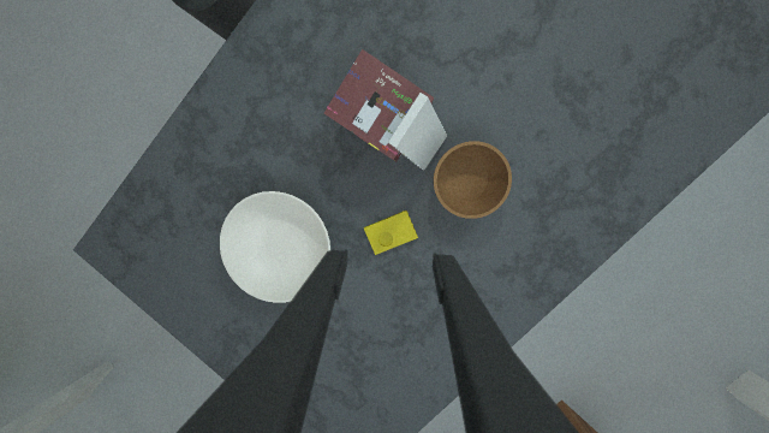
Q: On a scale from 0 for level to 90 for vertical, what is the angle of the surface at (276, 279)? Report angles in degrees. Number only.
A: 43
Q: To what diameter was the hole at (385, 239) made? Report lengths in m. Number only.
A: 0.023
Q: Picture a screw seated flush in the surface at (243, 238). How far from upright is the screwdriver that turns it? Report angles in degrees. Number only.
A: 45
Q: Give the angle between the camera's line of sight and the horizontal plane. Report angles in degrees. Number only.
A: 81
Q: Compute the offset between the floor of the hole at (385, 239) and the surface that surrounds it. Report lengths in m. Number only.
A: 0.006
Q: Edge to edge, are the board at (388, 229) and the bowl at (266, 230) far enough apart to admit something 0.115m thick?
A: nope
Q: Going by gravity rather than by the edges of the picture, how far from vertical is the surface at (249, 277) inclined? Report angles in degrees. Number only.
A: 34
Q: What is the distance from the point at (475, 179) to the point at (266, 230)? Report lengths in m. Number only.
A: 0.333
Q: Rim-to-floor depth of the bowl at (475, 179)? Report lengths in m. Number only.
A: 0.047
